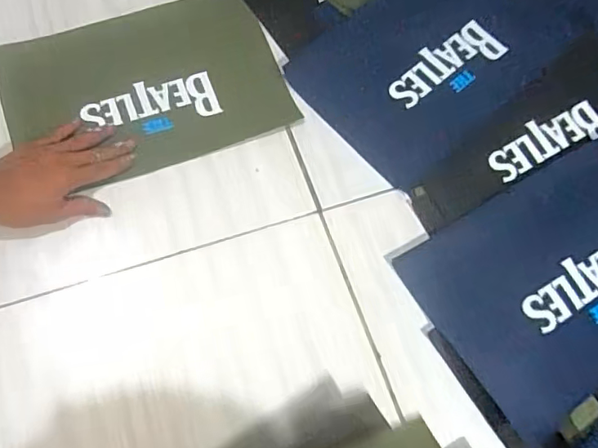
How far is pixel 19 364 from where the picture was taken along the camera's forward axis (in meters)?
0.501

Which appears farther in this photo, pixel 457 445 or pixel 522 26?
pixel 522 26

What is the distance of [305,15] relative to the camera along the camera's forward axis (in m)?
0.641

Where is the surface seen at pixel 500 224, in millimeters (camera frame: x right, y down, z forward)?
(213, -3, 618)

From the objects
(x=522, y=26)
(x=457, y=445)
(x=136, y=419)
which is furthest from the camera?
(x=522, y=26)

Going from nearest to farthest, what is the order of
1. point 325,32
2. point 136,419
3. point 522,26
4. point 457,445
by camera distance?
point 136,419, point 457,445, point 325,32, point 522,26

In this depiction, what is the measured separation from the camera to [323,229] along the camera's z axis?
23.00 inches

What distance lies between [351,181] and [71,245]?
31.8 cm

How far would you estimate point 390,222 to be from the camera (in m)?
0.599

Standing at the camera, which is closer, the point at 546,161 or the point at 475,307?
the point at 475,307

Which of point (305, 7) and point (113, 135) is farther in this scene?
point (305, 7)

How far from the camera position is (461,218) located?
61.4 cm

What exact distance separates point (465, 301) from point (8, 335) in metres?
0.475

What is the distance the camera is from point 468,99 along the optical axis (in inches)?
25.80

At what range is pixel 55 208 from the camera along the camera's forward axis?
491mm

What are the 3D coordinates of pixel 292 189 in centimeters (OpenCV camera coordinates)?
(-1.0, -4.0, 58.7)

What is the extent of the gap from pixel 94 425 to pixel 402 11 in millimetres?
602

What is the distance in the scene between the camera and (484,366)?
0.577 metres

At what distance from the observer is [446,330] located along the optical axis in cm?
58.2

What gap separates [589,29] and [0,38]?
752mm

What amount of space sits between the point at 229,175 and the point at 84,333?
0.758 ft

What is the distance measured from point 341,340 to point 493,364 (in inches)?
5.93

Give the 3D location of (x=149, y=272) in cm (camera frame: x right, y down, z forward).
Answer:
(-16.2, 5.1, 53.7)
